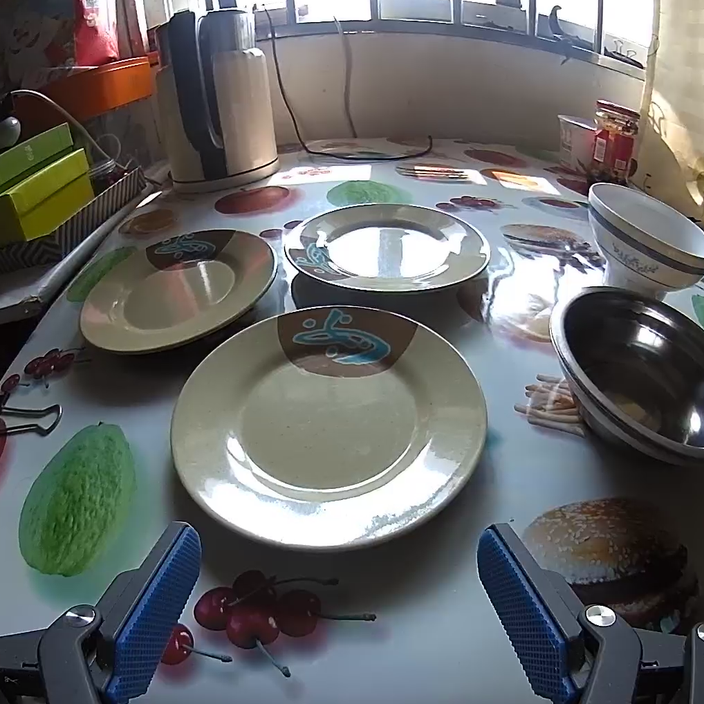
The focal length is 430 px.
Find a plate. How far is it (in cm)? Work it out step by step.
Pixel: (328, 428)
Opposite edges: (171, 450), (485, 406)
Size in the image = √((485 − 171)² + (450 − 406)²) = 317 px
True size ≈ 14.7 cm
Depth = focal length × true size ÷ size in the image = 430 × 14.7 ÷ 317 = 19.9 cm
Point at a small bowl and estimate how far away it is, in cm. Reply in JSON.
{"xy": [655, 250], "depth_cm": 20.1}
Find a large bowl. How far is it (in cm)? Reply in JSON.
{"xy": [651, 381], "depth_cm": 20.4}
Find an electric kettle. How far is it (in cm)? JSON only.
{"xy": [205, 147], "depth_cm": 38.2}
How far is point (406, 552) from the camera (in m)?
0.160
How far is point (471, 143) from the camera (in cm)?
58.6
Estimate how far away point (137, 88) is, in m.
0.479
